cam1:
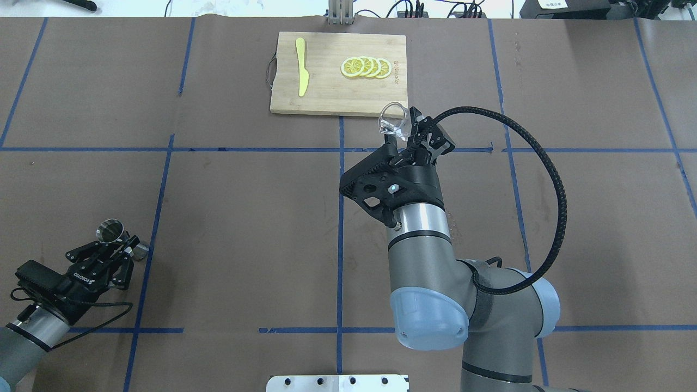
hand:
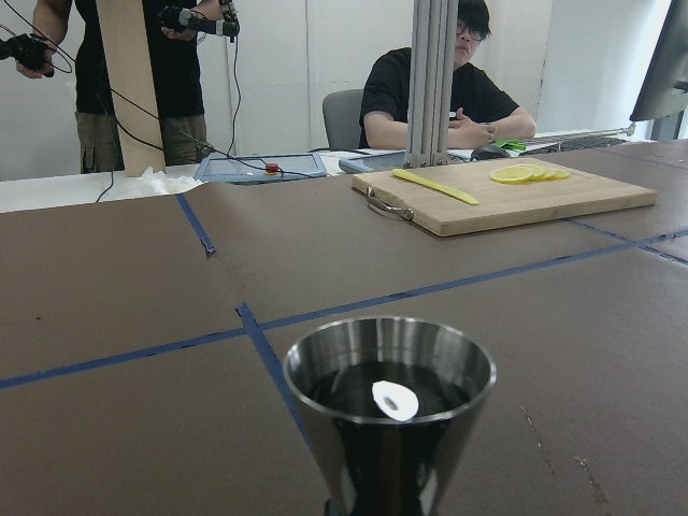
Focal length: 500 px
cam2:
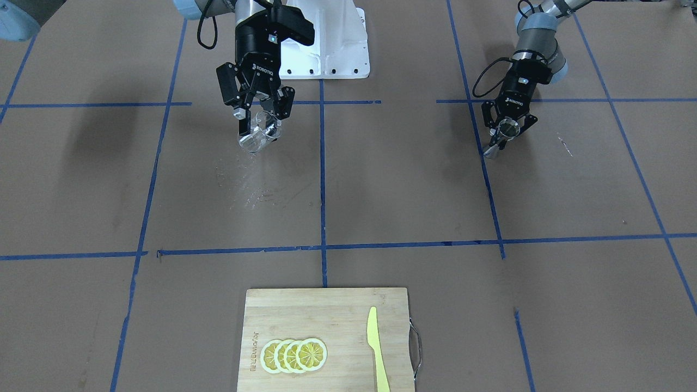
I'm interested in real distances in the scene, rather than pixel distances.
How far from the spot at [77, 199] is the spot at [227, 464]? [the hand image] about 96 cm
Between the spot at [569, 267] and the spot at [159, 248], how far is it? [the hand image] about 40 cm
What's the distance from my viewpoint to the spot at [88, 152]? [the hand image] about 149 cm
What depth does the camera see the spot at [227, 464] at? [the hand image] about 25 cm
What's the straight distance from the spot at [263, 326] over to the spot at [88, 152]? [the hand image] about 137 cm
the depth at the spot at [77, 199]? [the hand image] about 103 cm
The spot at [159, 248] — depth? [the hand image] about 51 cm
